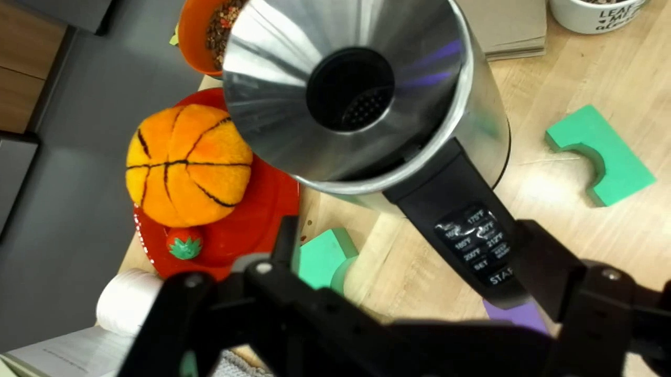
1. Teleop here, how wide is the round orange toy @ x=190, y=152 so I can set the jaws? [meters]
Looks like 0.130 m.
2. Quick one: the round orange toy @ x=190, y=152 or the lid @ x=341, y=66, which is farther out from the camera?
Probably the round orange toy.
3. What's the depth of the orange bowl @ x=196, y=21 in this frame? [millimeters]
Looks like 459 mm.
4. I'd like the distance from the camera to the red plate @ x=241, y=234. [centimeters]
46.9 cm or so.
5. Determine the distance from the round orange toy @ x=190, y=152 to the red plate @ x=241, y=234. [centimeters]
Estimated: 12.5 cm.
